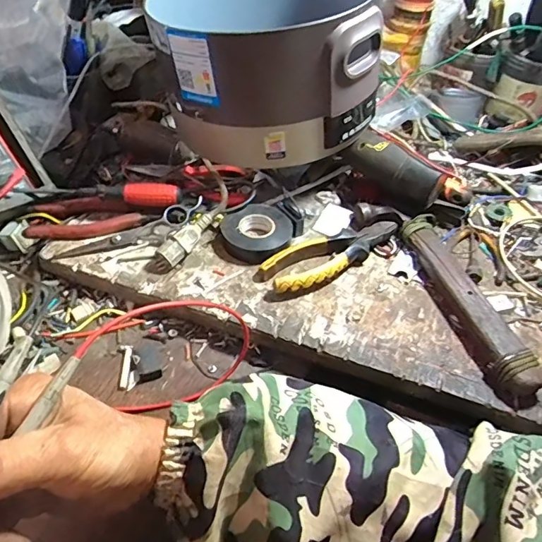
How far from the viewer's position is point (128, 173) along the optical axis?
56.5 centimetres

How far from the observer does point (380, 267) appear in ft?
1.625

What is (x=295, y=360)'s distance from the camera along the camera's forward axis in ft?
1.438

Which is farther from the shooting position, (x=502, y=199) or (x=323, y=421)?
(x=502, y=199)

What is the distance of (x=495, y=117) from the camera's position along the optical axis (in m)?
0.704

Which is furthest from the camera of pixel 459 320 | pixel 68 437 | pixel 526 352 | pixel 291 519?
pixel 459 320

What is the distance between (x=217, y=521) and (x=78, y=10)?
0.563 metres

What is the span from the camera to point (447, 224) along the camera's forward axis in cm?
54.7

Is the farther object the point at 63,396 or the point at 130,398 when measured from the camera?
the point at 130,398

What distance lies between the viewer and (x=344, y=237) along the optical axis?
19.68 inches

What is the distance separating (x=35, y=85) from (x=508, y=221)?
0.573 meters

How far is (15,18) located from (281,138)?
372 mm

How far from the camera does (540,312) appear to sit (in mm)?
464

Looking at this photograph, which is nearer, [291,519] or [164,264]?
[291,519]

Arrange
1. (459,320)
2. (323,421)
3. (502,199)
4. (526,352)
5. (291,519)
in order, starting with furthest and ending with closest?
(502,199), (459,320), (526,352), (323,421), (291,519)

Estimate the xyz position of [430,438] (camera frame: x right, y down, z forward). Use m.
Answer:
(0.117, 0.123, 0.351)

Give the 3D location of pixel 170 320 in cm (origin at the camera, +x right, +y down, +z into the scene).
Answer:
(-9.6, 4.7, 45.8)

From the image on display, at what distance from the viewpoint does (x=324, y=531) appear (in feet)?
1.002

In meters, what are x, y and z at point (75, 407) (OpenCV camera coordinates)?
(-0.112, 0.078, 0.275)

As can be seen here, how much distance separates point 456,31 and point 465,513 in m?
0.690

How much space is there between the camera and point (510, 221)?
547mm

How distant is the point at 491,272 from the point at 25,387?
441mm

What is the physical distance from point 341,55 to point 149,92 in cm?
32.4
